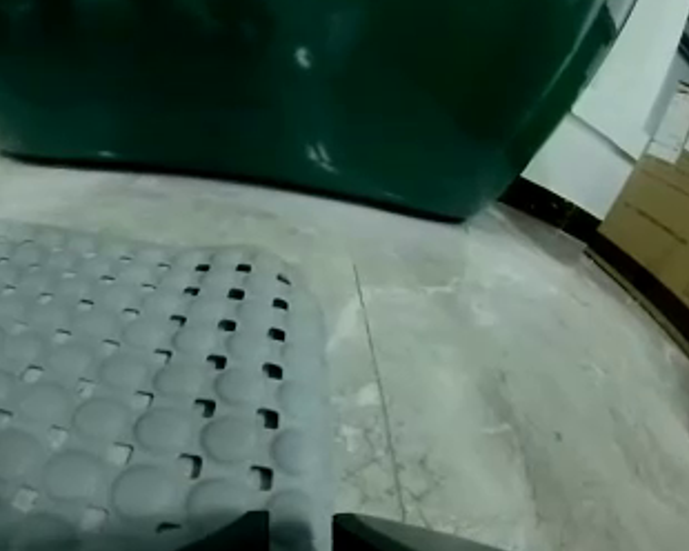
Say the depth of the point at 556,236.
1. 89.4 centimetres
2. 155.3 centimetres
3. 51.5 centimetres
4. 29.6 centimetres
1. 89.4 centimetres
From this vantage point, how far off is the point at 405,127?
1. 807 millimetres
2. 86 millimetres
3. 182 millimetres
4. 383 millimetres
4. 383 millimetres
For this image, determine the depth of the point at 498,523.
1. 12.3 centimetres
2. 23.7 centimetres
1. 12.3 centimetres
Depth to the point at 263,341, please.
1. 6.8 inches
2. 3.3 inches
1. 6.8 inches
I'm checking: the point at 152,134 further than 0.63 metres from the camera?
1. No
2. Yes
1. No
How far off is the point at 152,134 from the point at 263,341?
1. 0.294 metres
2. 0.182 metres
1. 0.294 metres
